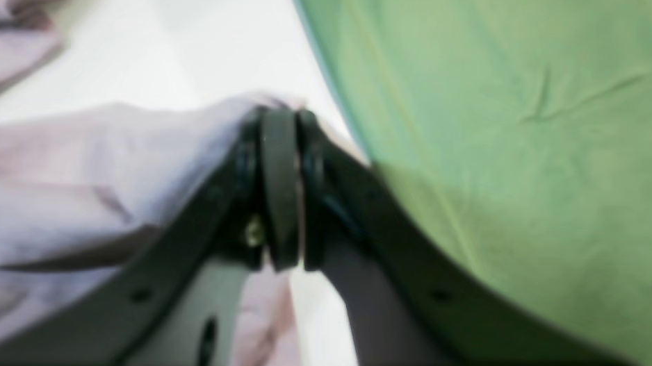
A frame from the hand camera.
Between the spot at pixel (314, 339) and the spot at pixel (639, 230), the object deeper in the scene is the spot at pixel (639, 230).
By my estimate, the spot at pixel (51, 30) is 249 millimetres from the camera.
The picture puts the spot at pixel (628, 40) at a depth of 336 millimetres.
